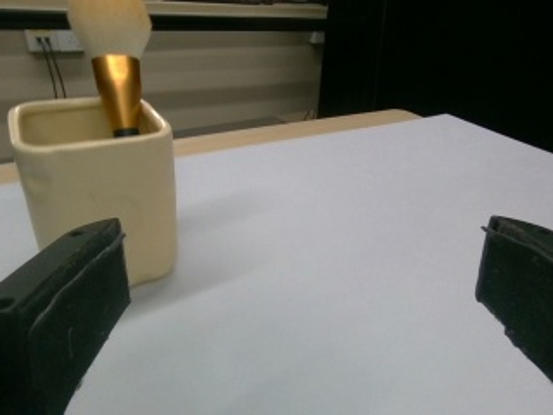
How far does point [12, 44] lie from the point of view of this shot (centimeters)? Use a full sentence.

From the viewpoint of this photo, point [12, 44] is 114.3 cm away.

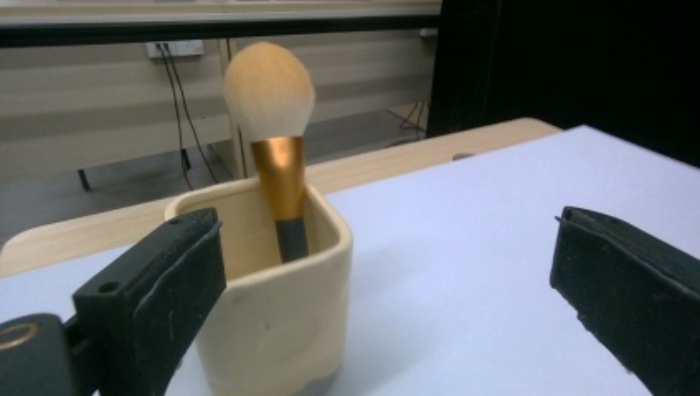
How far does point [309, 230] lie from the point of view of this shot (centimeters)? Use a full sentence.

From the viewpoint of this photo, point [309, 230] is 21.4 cm away.

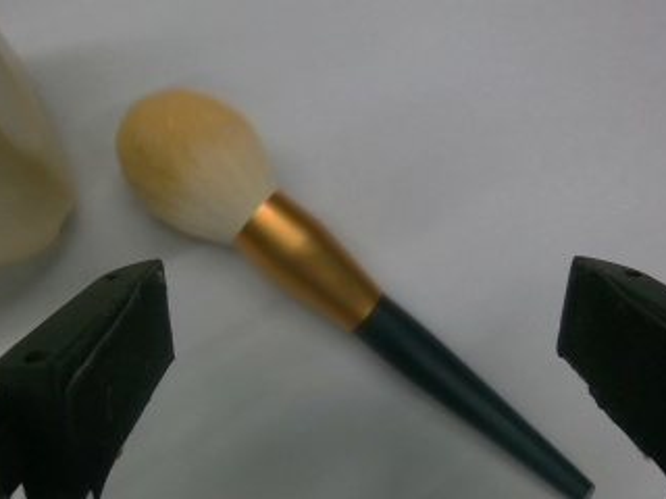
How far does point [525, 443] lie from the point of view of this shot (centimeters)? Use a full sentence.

From the viewpoint of this photo, point [525, 443] is 14.5 cm away.

